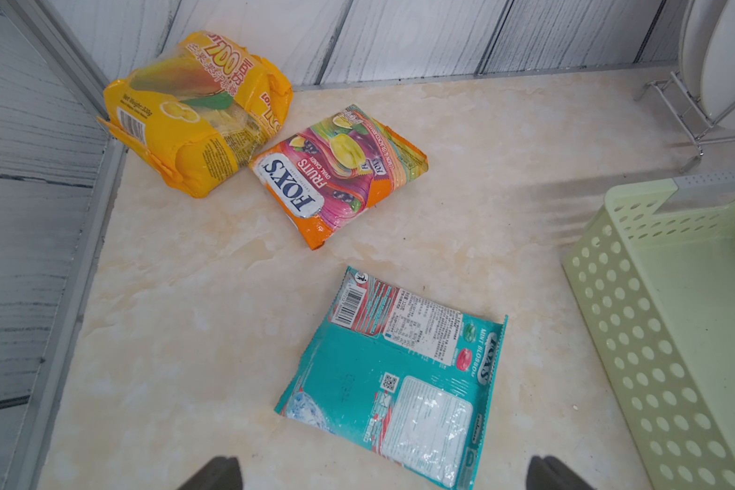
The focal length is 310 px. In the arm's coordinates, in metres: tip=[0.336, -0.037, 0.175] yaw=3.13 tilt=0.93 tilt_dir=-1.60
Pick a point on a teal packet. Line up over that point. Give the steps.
Teal packet: at (393, 380)
Spot straight below the gripper: (370, 458)
Offset right in the image ≈ 0.018 m
Offset up in the image ≈ 0.052 m
Image right, in the arm's axes = (cos(yaw), sin(yaw)) = (cos(3.13), sin(3.13)) = (-1.000, 0.012)
Image up, in the arm's axes = (-sin(yaw), cos(yaw)) = (-0.012, -1.000)
Move = offset right × image right + offset up × image up = 0.018 × (-1.000, 0.012) + 0.052 × (-0.012, -1.000) = (-0.019, -0.052) m
Target = tip + move = (0.336, -0.037) + (-0.019, -0.052) = (0.317, -0.089) m
Length of the move = √((-0.019)² + (-0.052)²) = 0.055 m
Lined up before moving (within 0.02 m)? 0.055 ≥ 0.02, so no
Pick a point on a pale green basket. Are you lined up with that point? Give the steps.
Pale green basket: at (693, 285)
Spot straight below the gripper: (370, 458)
Offset right in the image ≈ 0.297 m
Offset up in the image ≈ 0.133 m
Image right, in the arm's axes = (cos(yaw), sin(yaw)) = (cos(3.13), sin(3.13)) = (-1.000, 0.012)
Image up, in the arm's axes = (-sin(yaw), cos(yaw)) = (-0.012, -1.000)
Move = offset right × image right + offset up × image up = 0.297 × (-1.000, 0.012) + 0.133 × (-0.012, -1.000) = (-0.299, -0.129) m
Target = tip + move = (0.336, -0.037) + (-0.299, -0.129) = (0.037, -0.166) m
Length of the move = √((-0.299)² + (-0.129)²) = 0.326 m
Lined up (within 0.02 m)? 0.326 ≥ 0.02, so no
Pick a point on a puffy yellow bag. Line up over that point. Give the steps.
Puffy yellow bag: at (200, 107)
Spot straight below the gripper: (370, 458)
Offset right in the image ≈ -0.177 m
Offset up in the image ≈ 0.301 m
Image right, in the arm's axes = (cos(yaw), sin(yaw)) = (cos(3.13), sin(3.13)) = (-1.000, 0.012)
Image up, in the arm's axes = (-sin(yaw), cos(yaw)) = (-0.012, -1.000)
Move = offset right × image right + offset up × image up = -0.177 × (-1.000, 0.012) + 0.301 × (-0.012, -1.000) = (0.173, -0.303) m
Target = tip + move = (0.336, -0.037) + (0.173, -0.303) = (0.509, -0.340) m
Length of the move = √(0.173² + (-0.303)²) = 0.349 m
Lined up before moving (within 0.02 m)? 0.349 ≥ 0.02, so no
